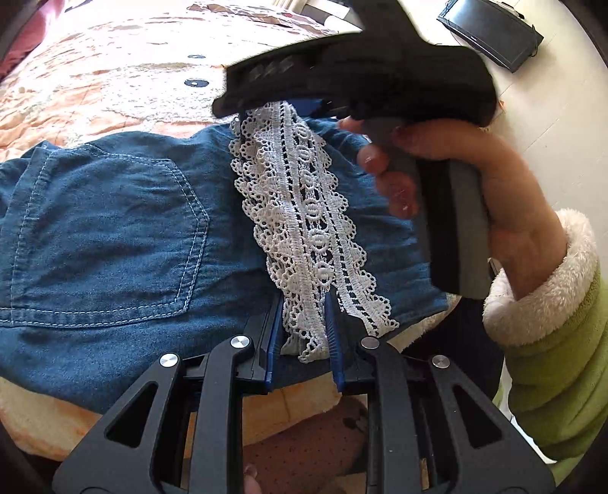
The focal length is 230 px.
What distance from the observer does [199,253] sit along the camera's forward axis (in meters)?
0.109

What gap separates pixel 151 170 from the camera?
11.2 cm

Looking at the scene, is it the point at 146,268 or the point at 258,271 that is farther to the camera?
the point at 258,271

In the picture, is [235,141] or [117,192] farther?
[235,141]

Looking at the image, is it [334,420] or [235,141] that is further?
[334,420]

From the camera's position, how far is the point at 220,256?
0.116 meters

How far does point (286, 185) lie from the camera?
0.139 metres

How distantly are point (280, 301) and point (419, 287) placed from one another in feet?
0.367

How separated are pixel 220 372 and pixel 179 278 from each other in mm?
54

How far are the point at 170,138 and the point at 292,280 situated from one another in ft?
0.405

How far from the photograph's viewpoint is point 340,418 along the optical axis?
31.7cm

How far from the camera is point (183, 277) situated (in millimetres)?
99

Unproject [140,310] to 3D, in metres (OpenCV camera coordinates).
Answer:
(-0.068, 0.029, 0.078)

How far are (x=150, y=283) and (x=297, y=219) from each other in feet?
0.287

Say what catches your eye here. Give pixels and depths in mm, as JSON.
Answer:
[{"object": "denim pants", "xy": [113, 235], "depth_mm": 82}]

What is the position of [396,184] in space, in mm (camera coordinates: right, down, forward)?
(48, -31, 113)

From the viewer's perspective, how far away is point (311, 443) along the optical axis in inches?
10.35

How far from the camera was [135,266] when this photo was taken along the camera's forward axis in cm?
8.6
